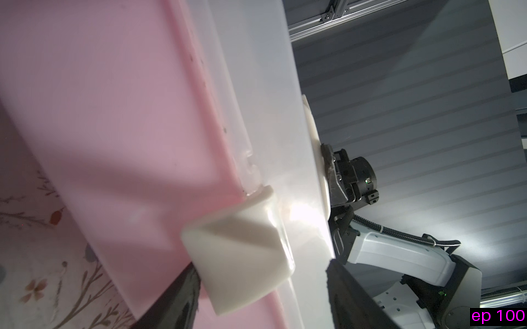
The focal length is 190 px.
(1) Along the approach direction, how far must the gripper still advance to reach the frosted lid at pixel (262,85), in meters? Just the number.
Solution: 0.031
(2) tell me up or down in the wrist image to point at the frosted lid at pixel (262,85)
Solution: up
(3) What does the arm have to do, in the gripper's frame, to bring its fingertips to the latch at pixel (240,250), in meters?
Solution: 0.011 left, 0.015 up and 0.000 back
